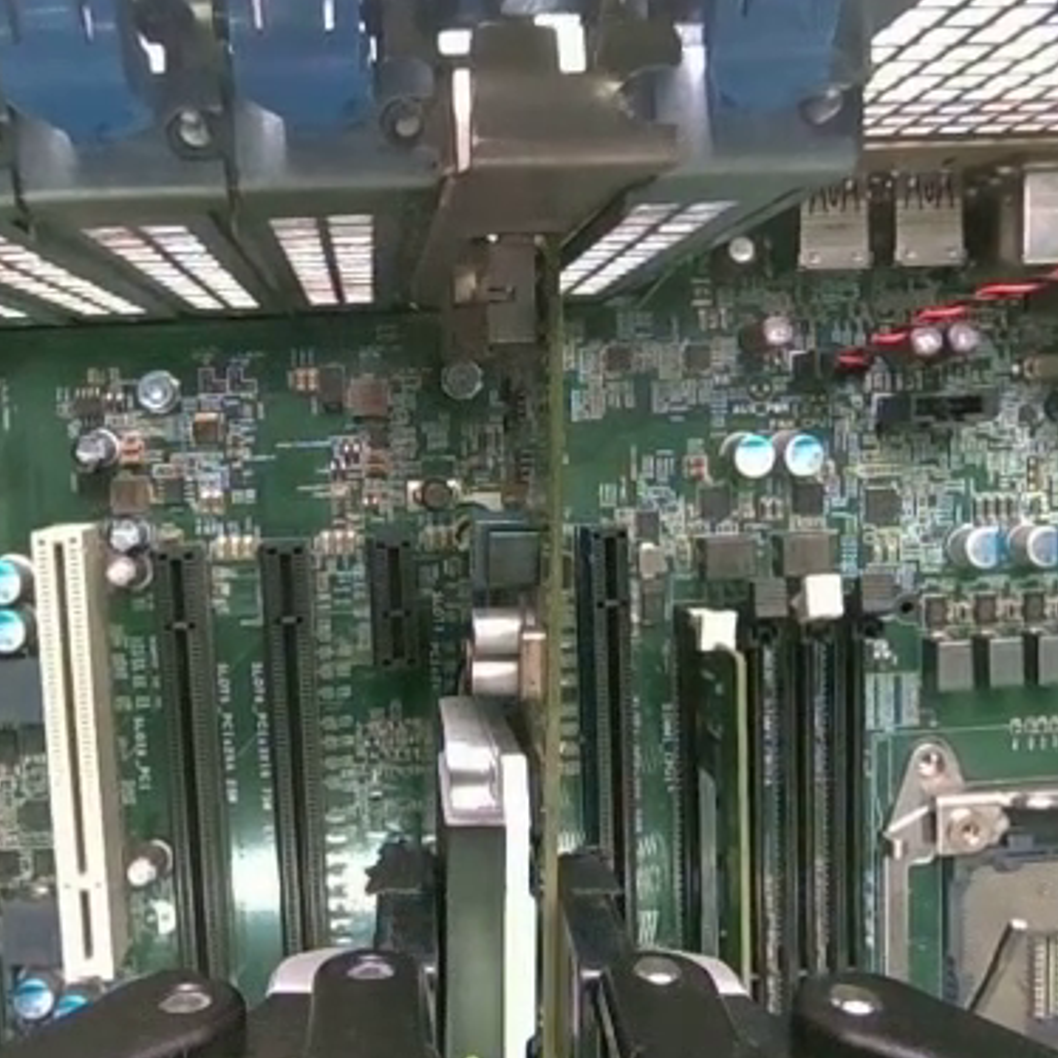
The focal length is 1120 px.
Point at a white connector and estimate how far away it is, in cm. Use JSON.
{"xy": [80, 711], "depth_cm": 20.7}
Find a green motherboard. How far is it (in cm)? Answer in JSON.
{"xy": [295, 420], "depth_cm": 21.7}
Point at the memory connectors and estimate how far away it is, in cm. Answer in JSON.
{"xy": [773, 762], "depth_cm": 22.5}
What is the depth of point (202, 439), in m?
0.22
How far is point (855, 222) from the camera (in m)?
0.20
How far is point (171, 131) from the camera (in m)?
0.11
